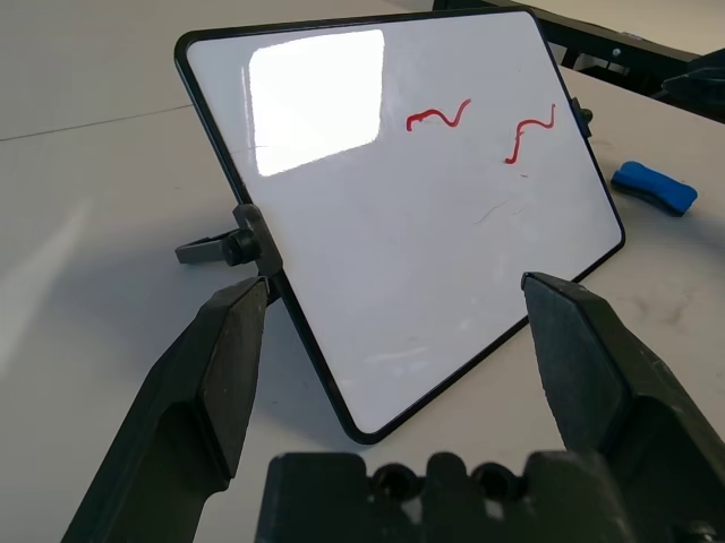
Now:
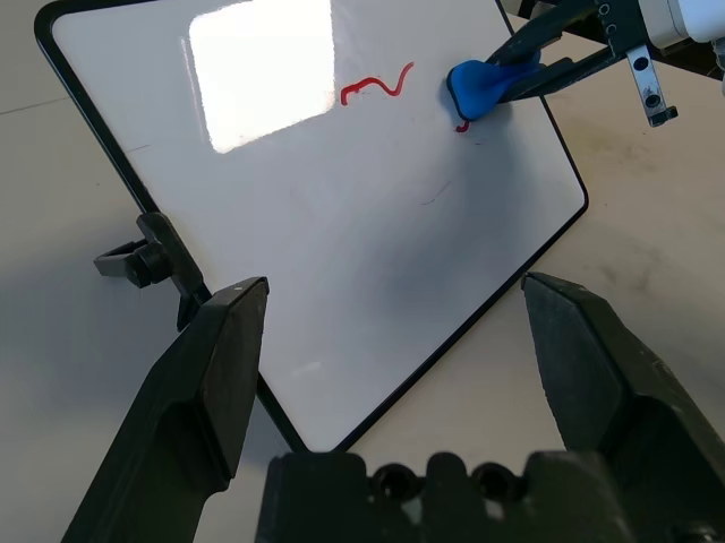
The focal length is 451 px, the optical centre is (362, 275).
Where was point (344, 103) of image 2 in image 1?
[409, 129]
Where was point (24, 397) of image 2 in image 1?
[110, 359]
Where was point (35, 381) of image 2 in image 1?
[120, 347]
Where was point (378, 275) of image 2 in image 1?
[428, 281]
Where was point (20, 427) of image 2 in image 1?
[107, 383]
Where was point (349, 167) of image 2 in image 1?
[410, 185]
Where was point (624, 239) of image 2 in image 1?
[659, 276]
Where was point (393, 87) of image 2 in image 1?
[452, 119]
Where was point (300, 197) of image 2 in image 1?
[367, 205]
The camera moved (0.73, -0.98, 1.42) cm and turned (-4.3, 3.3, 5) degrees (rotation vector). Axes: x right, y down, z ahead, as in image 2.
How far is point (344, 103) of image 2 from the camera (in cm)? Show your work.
In image 1: (409, 129)
Lens distortion: small
Without the rotation = (409, 129) rotated by (4.3, -3.3, -5) degrees = (369, 89)
Shift in x = 369 - 344 = 25 px
Pixels from centre = 369 - 362 = 7 px
Depth = (focal length * move right - pixels from centre * move ahead) / shift = (451 * 0.73 - 7 * 1.42) / 25 = (329.23 - 9.94) / 25 = 319.29 / 25 = 12.8 cm
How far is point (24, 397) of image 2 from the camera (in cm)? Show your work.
In image 1: (110, 359)
Lens distortion: small
Without the rotation = (110, 359) rotated by (4.3, -3.3, -5) degrees = (86, 350)
Shift in x = 86 - 24 = 62 px
Pixels from centre = 86 - 362 = -276 px
Depth = (focal length * move right - pixels from centre * move ahead) / shift = (451 * 0.73 - (-276) * 1.42) / 62 = (329.23 - (-391.92)) / 62 = 721.15 / 62 = 11.6 cm
